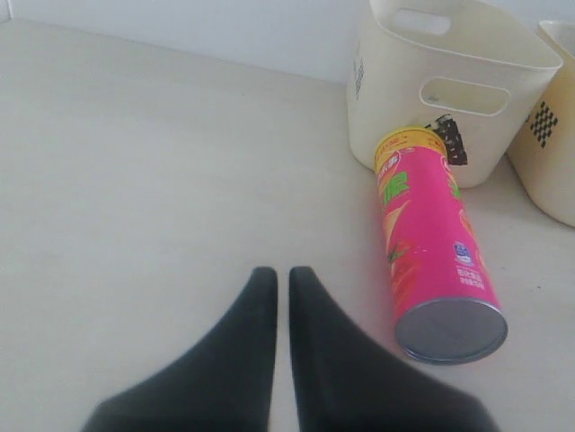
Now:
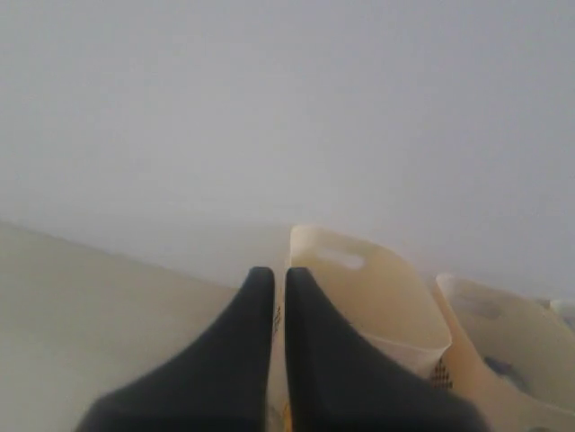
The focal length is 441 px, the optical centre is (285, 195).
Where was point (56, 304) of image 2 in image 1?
[132, 83]
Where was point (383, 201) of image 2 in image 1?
out of view
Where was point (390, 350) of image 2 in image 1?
[493, 70]
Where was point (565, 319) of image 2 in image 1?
out of view
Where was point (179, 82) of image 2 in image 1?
out of view
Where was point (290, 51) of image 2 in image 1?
out of view
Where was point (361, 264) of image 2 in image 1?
[447, 25]
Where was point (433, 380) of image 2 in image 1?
[531, 124]
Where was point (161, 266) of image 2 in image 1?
[227, 53]
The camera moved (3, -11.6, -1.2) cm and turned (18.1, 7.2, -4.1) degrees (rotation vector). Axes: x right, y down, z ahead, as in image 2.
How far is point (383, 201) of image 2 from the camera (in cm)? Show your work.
Same point in image 1: out of view, so can't triangulate
Estimated depth ≈ 61.8 cm
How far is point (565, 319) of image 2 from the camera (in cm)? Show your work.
Same point in image 1: out of view, so can't triangulate
Estimated depth ≈ 63.3 cm
